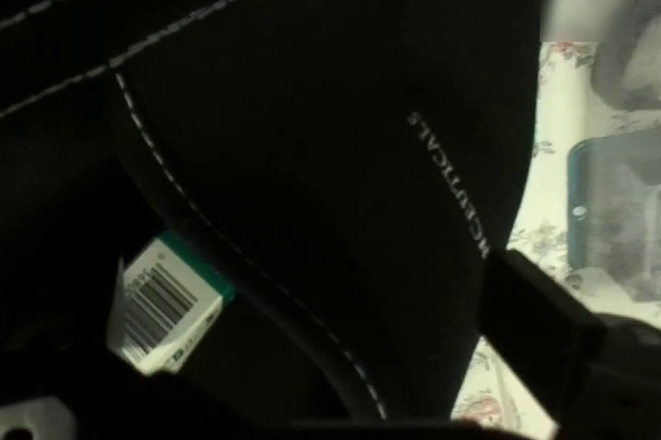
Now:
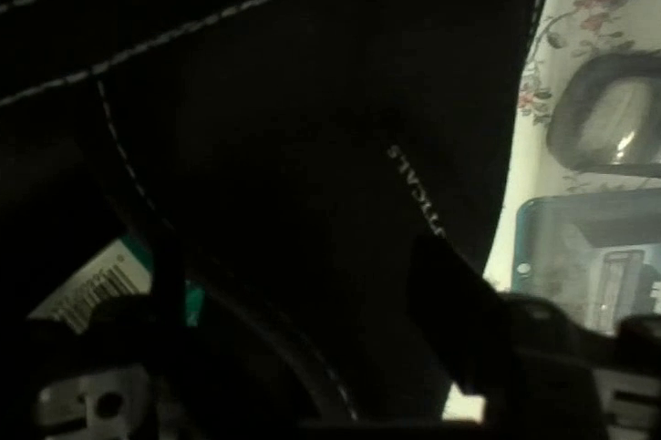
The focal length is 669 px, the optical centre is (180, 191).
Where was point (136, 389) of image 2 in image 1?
on the gripper
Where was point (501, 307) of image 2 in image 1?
on the gripper
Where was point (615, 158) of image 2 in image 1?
out of view
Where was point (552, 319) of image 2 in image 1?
on the gripper
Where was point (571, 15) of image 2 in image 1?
out of view
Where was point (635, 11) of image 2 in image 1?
out of view
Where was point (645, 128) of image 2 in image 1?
out of view
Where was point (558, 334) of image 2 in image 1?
on the gripper
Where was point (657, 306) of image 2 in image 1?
out of view
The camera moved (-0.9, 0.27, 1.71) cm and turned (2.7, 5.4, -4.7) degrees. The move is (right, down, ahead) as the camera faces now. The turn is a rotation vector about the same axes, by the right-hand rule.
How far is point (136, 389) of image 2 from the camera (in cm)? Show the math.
In image 1: it moves with the camera, so can't triangulate
Depth ≈ 11.6 cm
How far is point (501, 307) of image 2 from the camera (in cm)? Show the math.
In image 1: it moves with the camera, so can't triangulate
Depth ≈ 12.7 cm
